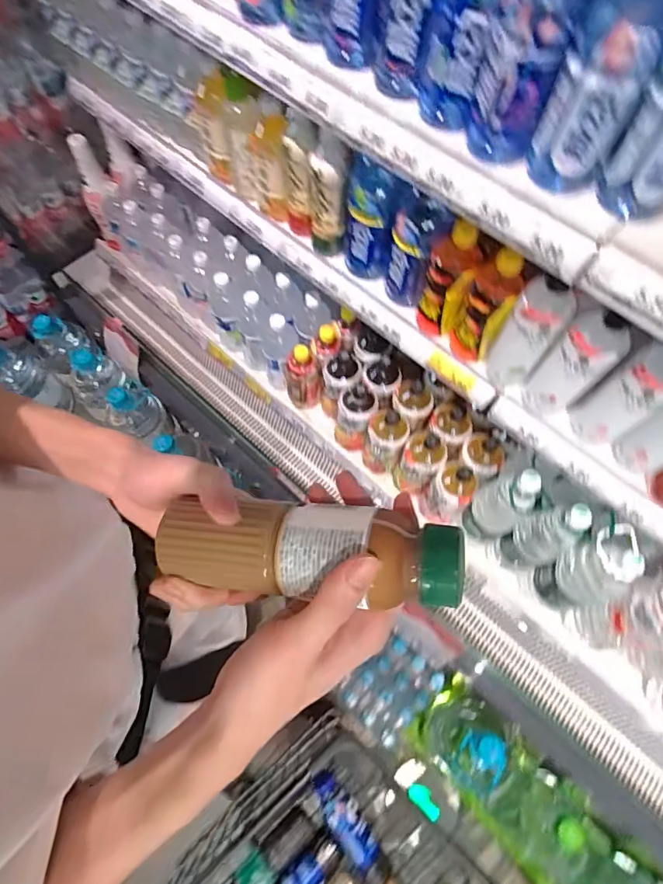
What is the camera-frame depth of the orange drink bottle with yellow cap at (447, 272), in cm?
70.0
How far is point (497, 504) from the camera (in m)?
0.798
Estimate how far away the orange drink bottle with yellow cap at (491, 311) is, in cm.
68.4
